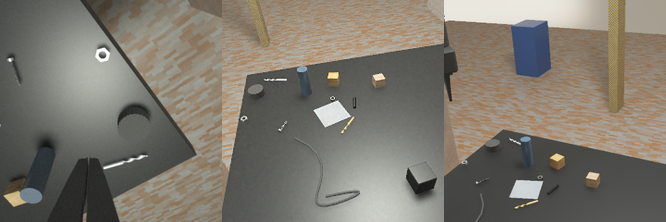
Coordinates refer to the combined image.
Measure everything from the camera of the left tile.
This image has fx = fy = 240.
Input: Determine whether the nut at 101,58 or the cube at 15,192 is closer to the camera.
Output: the nut
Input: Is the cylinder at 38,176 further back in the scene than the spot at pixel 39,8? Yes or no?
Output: yes
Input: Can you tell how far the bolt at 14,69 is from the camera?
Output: about 30.8 centimetres
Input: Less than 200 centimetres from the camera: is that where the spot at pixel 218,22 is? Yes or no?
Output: yes
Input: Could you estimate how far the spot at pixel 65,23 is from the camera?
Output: about 28.6 centimetres
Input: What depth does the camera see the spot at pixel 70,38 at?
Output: about 29.5 centimetres
